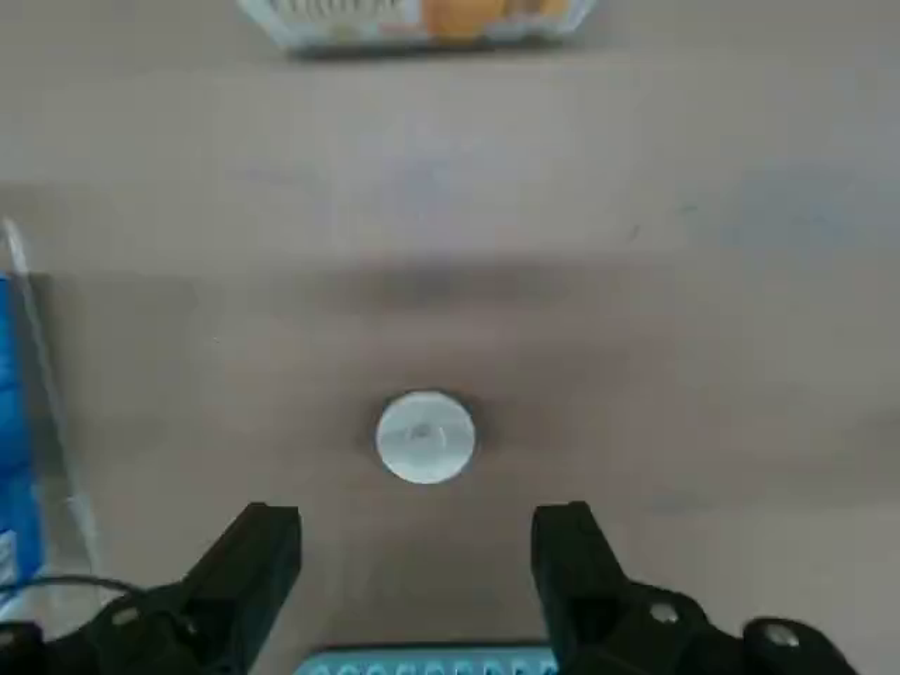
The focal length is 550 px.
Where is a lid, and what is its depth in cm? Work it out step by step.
Pixel: (423, 438)
Opposite edges: (374, 438), (476, 438)
Size in pixels = 476 - 374 = 102 px
Actual size ≈ 6.3 cm
Distance from the camera = focal length · actual size / size in pixels = 550 · 6.3 / 102 = 34.0 cm
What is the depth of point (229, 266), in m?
0.32
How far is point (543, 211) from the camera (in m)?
0.32
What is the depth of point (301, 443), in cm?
34.6
